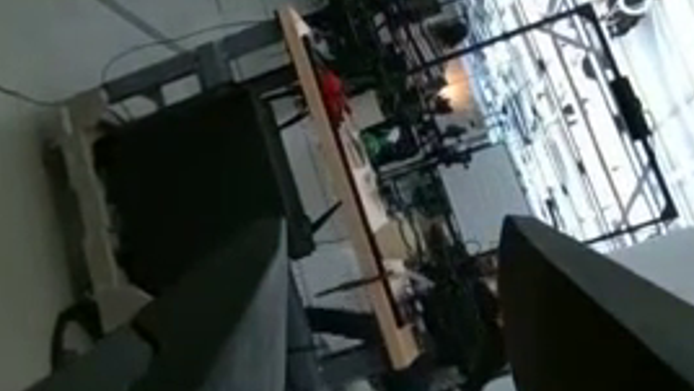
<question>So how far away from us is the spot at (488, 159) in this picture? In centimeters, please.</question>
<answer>449 cm</answer>
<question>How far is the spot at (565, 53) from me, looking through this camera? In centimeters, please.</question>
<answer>445 cm</answer>
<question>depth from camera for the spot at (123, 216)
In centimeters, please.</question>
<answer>258 cm</answer>
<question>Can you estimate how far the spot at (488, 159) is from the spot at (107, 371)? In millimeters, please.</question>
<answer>4492 mm</answer>
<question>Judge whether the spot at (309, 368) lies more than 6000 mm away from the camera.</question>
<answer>no</answer>
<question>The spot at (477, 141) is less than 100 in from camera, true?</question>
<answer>no</answer>
